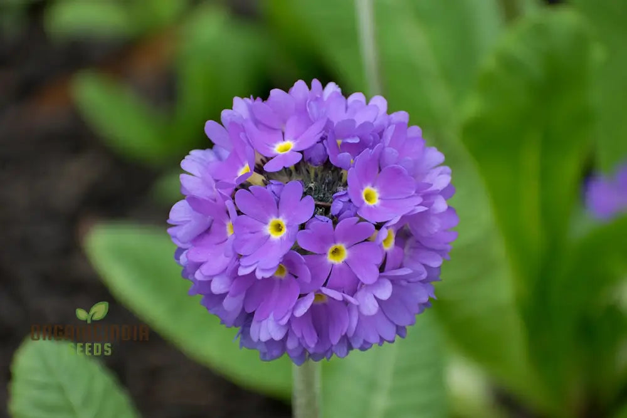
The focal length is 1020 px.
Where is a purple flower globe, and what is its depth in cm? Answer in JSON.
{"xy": [313, 222], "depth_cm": 21.1}
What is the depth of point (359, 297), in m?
0.22
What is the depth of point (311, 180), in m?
0.23
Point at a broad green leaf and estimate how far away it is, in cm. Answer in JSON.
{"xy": [535, 155], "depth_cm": 33.7}
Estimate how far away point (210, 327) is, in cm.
32.8
